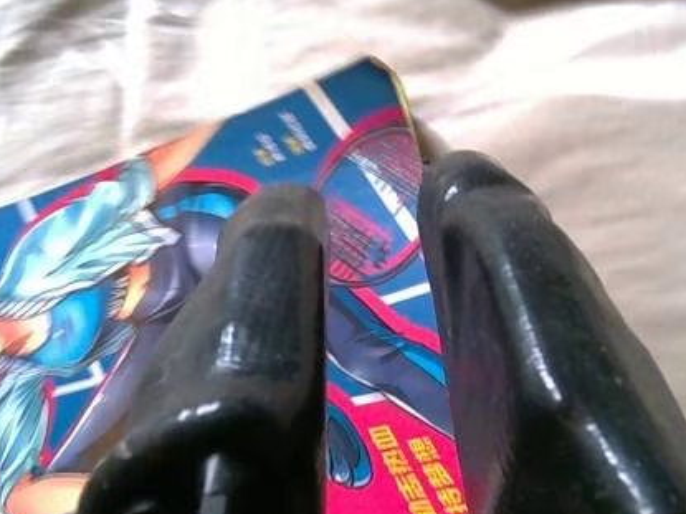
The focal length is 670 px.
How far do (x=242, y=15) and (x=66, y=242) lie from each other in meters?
0.109

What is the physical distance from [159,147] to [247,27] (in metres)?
0.065

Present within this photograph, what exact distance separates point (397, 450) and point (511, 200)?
103mm

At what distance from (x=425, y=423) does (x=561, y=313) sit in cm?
11.0

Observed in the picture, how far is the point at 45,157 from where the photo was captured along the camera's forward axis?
0.264 m

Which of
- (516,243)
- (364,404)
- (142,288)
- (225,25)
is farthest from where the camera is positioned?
(225,25)

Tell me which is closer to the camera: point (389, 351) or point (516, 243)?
point (516, 243)

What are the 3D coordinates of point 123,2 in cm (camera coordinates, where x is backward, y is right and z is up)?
(-28.3, -9.2, 10.6)

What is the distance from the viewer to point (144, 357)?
203 millimetres

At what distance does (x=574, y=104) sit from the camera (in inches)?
7.64

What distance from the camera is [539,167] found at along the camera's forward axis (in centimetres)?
18.9

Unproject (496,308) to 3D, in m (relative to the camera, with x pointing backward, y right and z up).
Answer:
(-0.064, 0.015, -0.005)

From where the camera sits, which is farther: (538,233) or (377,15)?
(377,15)

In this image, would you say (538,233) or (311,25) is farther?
(311,25)

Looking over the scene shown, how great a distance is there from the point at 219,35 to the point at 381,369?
156 mm

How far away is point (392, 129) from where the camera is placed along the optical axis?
0.656 ft

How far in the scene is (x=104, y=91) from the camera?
10.56 inches

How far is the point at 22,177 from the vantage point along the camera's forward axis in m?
0.263

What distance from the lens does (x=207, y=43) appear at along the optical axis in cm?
26.1

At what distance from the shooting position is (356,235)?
19.1 cm

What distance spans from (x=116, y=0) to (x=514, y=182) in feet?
0.815

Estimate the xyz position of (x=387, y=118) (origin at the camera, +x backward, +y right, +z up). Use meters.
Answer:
(-0.199, 0.013, 0.041)

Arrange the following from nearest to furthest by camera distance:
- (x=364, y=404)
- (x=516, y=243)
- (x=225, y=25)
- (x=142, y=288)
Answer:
(x=516, y=243), (x=364, y=404), (x=142, y=288), (x=225, y=25)
